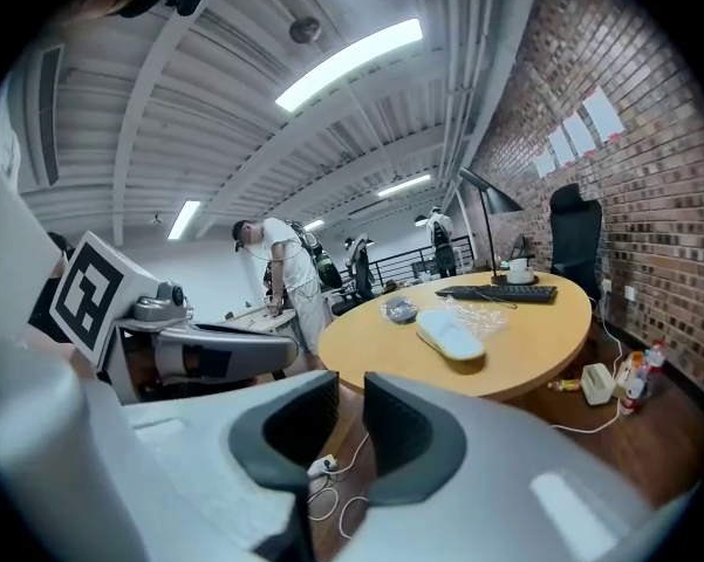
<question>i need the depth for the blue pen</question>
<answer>blue pen not found</answer>
<question>Find the distance between the white slipper and the camera.</question>
<answer>approx. 0.35 m</answer>
